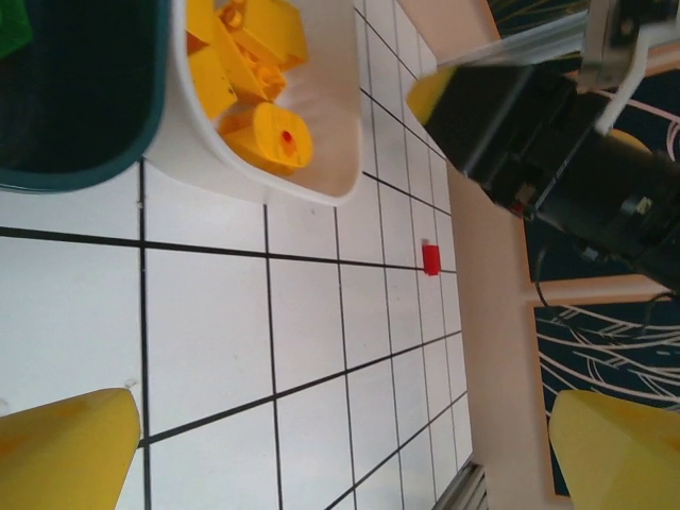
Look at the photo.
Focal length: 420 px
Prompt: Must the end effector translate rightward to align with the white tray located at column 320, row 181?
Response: No

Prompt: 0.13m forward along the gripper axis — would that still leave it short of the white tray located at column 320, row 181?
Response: Yes

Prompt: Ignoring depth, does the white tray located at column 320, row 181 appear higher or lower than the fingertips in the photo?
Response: Higher

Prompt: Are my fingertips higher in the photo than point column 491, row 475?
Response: Yes

